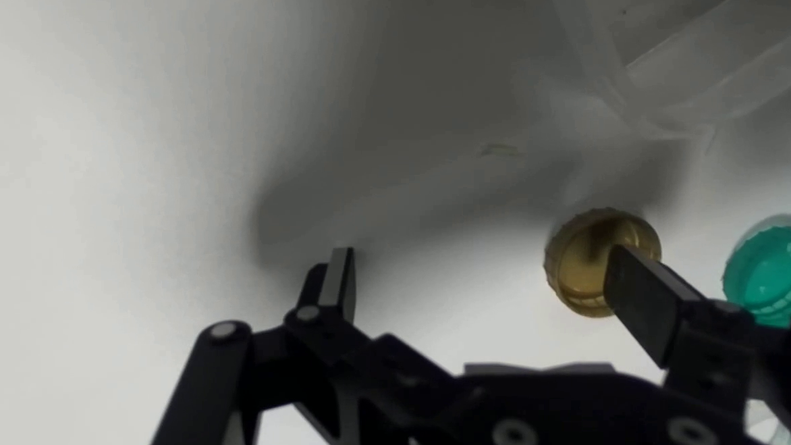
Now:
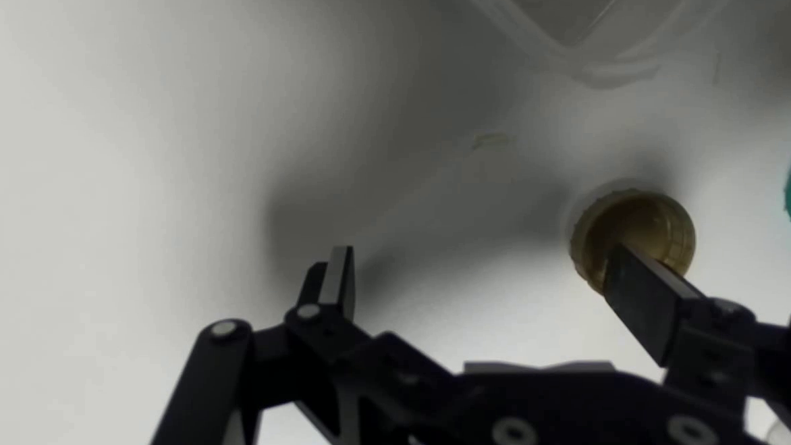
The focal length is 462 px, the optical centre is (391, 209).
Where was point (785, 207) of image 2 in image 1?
[722, 277]
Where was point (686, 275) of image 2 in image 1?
hidden
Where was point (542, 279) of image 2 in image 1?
[508, 287]
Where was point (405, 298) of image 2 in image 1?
[376, 273]
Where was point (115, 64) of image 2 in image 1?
out of view
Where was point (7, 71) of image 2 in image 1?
out of view
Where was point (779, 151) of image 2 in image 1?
[735, 226]
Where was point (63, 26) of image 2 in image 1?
out of view
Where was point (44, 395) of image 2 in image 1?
out of view
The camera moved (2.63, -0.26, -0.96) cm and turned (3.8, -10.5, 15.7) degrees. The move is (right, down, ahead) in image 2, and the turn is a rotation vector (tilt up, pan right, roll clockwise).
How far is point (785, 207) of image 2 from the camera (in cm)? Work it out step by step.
Same point in image 1: (722, 277)
Lens distortion: small
With the camera's turn undone = (722, 277) rotated by (-3.8, 10.5, -15.7) degrees = (886, 201)
Parallax in x = 886 - 785 = 101 px
Pixels from centre = 886 - 391 = 495 px
Depth = (focal length × move right - pixels from centre × move ahead) / parallax = (462 × 2.63 - 495 × (-0.96)) / 101 = (1215.06 - (-475.2)) / 101 = 1690.26 / 101 = 16.7 cm
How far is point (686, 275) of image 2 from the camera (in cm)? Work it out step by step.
Same point in image 1: hidden, so can't triangulate
Depth by eye ≈ 17.1 cm
